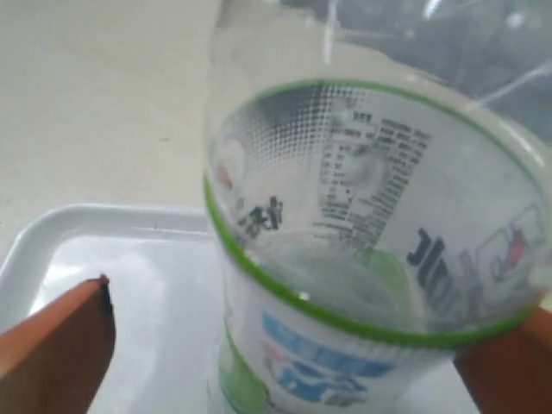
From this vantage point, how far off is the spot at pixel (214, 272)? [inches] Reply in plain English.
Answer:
The distance from the camera to the spot at pixel (214, 272) is 9.2 inches.
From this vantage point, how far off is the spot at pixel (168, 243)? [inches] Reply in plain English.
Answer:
The distance from the camera to the spot at pixel (168, 243) is 9.6 inches.
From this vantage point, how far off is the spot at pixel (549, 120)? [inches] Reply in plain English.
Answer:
The distance from the camera to the spot at pixel (549, 120) is 13.6 inches.
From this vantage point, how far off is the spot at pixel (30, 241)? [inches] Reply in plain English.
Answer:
The distance from the camera to the spot at pixel (30, 241) is 9.2 inches.
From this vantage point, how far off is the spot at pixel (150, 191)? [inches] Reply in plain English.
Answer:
The distance from the camera to the spot at pixel (150, 191) is 10.7 inches.
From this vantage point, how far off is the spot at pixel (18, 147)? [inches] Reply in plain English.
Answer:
The distance from the camera to the spot at pixel (18, 147) is 11.4 inches.
